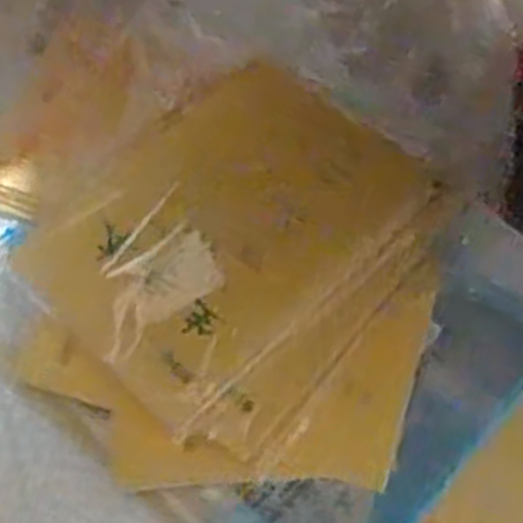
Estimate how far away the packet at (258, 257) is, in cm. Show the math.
Endpoints: (343, 110), (117, 379)
True span ≈ 18.5 cm
Span in the image = √((343 - 117)² + (379 - 110)²) = 351 px
Focal length ≈ 980 px
Depth = focal length × true span / span in the image = 980 × 18.5 / 351 = 51.7 cm
